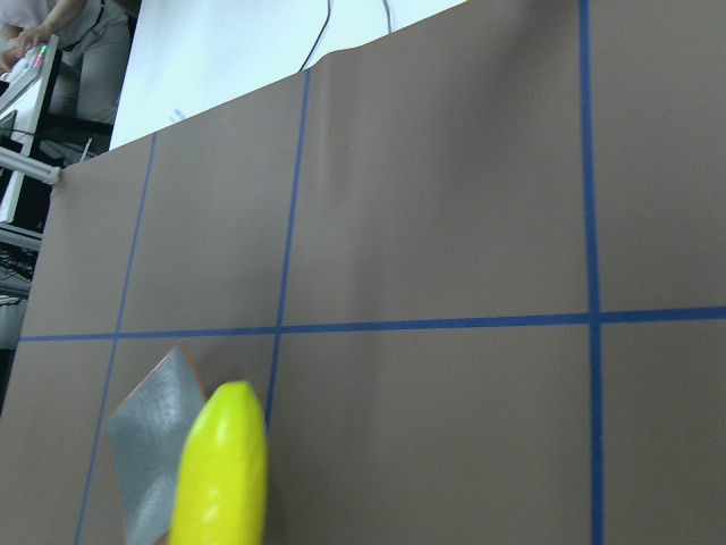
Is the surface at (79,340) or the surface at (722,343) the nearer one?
The surface at (722,343), it seems.
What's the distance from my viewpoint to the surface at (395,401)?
I'd estimate 18.8 inches.
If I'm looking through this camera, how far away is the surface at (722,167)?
Roughly 17.2 inches from the viewpoint.
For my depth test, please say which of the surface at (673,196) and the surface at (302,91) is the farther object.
Looks like the surface at (302,91).
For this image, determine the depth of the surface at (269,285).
Estimated at 22.2 inches.
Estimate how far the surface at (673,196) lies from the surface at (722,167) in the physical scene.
I'd say 1.8 inches.
